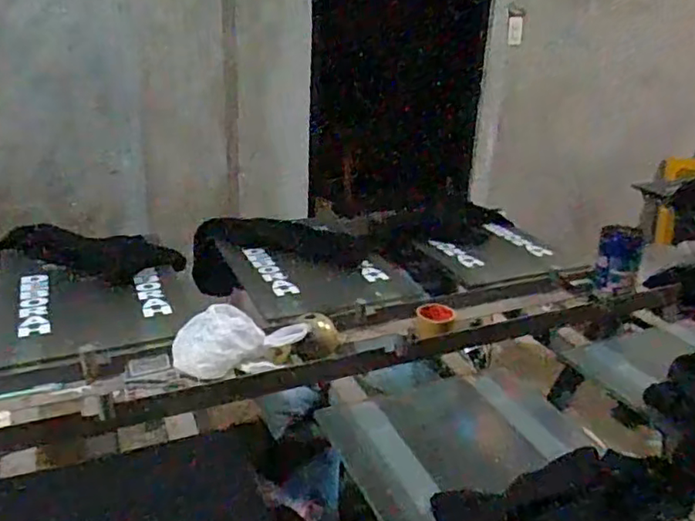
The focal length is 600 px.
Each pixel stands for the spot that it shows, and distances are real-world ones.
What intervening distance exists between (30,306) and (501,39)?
1711 mm

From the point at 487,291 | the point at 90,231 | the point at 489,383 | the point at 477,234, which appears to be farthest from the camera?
the point at 90,231

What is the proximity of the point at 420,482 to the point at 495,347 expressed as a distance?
2.260 ft

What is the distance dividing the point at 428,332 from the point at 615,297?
52.1 centimetres

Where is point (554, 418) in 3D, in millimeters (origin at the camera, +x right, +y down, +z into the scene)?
(376, 287, 1097)

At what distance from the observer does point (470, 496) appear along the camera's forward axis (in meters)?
0.873

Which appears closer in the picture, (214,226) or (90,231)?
(214,226)

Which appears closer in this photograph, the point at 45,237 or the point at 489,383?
the point at 489,383

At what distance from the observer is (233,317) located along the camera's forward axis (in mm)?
1138

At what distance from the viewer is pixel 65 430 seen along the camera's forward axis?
0.998 metres

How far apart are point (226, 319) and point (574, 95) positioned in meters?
1.229

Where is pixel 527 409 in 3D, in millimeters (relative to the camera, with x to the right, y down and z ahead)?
(341, 283, 1143)

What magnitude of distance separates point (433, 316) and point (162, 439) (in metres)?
0.621

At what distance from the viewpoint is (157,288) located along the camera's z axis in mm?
1461

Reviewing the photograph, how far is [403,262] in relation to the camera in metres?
1.682

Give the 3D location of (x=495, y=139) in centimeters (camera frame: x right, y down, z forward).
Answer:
(52.2, -42.8, 212.4)

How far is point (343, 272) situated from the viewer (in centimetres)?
164.9

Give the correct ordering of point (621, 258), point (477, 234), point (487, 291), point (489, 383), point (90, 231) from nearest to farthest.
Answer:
point (489, 383) < point (621, 258) < point (487, 291) < point (477, 234) < point (90, 231)

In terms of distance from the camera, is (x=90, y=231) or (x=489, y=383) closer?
(x=489, y=383)

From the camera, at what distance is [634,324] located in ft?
4.678

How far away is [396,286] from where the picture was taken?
1.628 m

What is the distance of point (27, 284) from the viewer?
1.460 metres

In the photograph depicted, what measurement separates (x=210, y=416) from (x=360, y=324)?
1.337ft
